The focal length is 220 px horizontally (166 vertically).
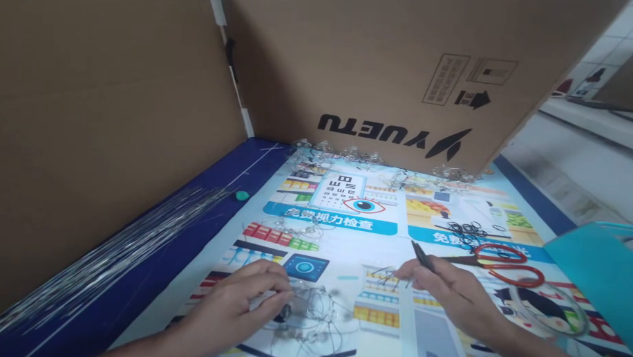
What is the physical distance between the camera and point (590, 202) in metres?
0.460

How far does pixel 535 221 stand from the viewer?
0.410 meters

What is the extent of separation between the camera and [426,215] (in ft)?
1.356

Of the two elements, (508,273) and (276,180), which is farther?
(276,180)

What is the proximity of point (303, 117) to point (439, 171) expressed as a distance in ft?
1.269

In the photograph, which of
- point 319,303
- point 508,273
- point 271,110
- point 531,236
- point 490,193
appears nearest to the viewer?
point 319,303

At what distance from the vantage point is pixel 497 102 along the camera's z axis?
0.384m

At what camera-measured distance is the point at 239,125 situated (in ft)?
2.088

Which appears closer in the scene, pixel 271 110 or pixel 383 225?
pixel 383 225

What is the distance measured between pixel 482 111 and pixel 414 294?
0.453 meters

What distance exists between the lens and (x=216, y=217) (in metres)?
0.403

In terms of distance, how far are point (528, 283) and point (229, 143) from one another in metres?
0.700

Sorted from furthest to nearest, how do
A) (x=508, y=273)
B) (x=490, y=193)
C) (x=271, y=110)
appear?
(x=271, y=110)
(x=490, y=193)
(x=508, y=273)

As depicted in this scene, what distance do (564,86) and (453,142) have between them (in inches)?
30.04

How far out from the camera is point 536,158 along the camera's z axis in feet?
2.124

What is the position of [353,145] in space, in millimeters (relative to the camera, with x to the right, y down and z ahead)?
(99, -116, 565)

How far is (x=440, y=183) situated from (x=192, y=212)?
0.528m

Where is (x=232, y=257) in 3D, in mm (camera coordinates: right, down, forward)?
(-119, 152, 328)

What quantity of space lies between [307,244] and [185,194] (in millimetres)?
279

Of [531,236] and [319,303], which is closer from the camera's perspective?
[319,303]

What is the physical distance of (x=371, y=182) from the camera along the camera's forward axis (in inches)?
20.05

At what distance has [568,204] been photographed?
1.575ft

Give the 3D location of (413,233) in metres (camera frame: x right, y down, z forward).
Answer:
(0.175, 0.131, 0.372)
